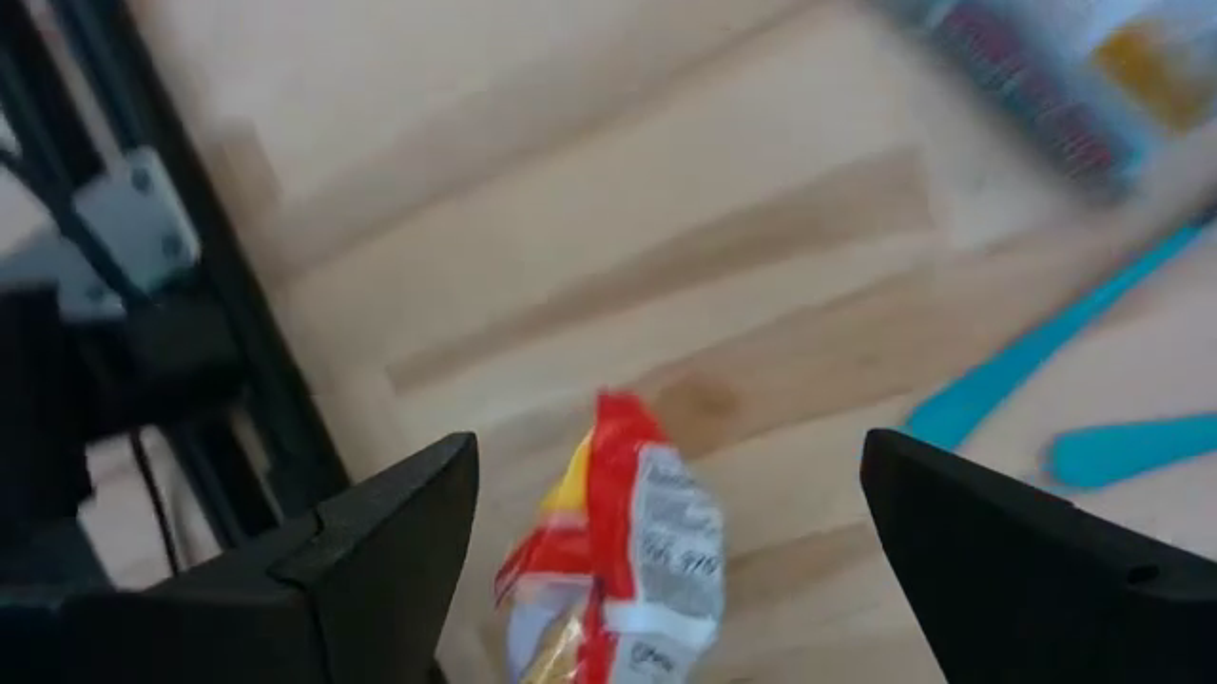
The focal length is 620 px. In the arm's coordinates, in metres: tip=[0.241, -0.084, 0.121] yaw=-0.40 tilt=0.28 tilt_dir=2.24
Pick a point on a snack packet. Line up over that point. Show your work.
Snack packet: pixel (611, 578)
Going straight down, the gripper lands at: (731, 318)
Offset right in the image ≈ -0.031 m
Offset up in the image ≈ -0.073 m
Image right, in the arm's axes = (cos(yaw), sin(yaw)) = (cos(-0.40), sin(-0.40)) = (0.921, -0.389)
Image up, in the arm's axes = (-sin(yaw), cos(yaw)) = (0.389, 0.921)
Move = offset right * image right + offset up * image up = -0.031 * (0.921, -0.389) + (-0.073) * (0.389, 0.921) = (-0.057, -0.055) m
New position = tip + move = (0.241, -0.084) + (-0.057, -0.055) = (0.184, -0.139) m
Distance to move = sqrt((-0.057)^2 + (-0.055)^2) = 0.079 m
Lined up to begin with (within 0.02 m)? 0.079 >= 0.02, so no
